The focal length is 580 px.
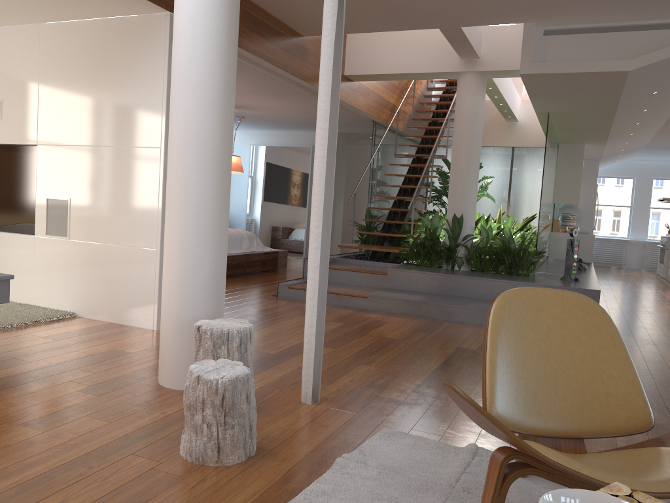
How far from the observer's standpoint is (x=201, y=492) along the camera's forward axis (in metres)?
1.94

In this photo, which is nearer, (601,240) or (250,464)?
(250,464)

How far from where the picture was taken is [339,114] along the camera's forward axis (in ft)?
28.0

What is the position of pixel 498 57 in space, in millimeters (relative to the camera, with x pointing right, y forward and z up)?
(1777, 6291, 2103)

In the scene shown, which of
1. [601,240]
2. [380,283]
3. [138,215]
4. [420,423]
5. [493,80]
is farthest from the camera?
[601,240]

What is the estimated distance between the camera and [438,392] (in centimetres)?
321

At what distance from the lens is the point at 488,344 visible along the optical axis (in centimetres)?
195

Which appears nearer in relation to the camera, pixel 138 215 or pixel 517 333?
pixel 517 333

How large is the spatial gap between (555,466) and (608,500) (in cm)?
61

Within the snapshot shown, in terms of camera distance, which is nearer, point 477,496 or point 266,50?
point 477,496

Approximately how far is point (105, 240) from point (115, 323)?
64 cm

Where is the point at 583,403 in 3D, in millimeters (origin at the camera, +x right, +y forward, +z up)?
(824, 1921, -502)

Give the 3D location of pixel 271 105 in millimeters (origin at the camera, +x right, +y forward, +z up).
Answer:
(-883, 8114, 2045)

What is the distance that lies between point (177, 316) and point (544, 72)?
3878mm

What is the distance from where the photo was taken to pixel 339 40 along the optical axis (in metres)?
2.83

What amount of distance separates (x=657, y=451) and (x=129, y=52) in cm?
408

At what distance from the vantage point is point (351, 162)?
1182 centimetres

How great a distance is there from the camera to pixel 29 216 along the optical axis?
188 inches

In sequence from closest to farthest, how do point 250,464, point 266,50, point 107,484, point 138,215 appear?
point 107,484 → point 250,464 → point 138,215 → point 266,50

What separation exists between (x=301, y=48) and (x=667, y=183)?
1110 cm

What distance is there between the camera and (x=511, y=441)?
1.45 metres

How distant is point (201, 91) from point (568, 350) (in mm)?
2036

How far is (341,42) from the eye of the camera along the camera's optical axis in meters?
2.82
